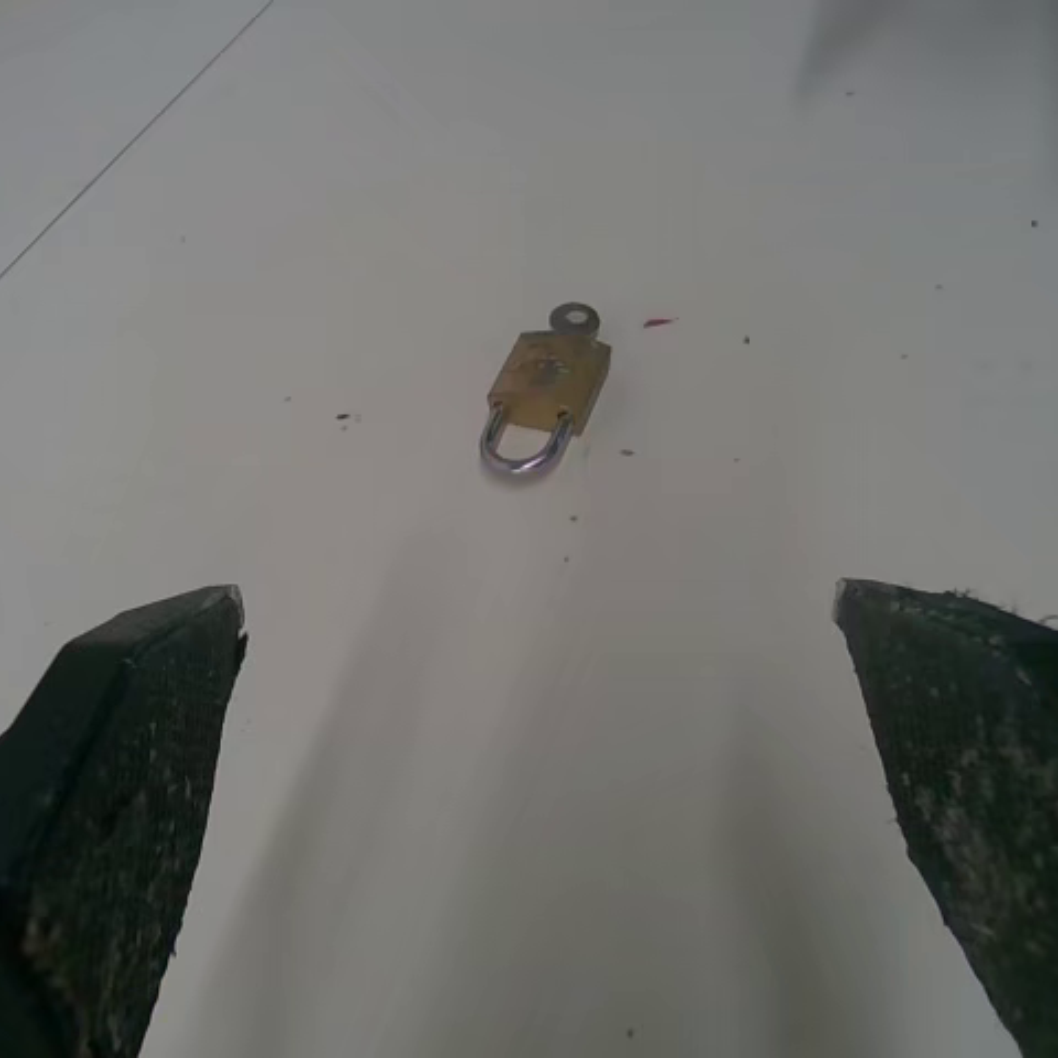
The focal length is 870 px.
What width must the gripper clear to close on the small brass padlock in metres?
0.023 m
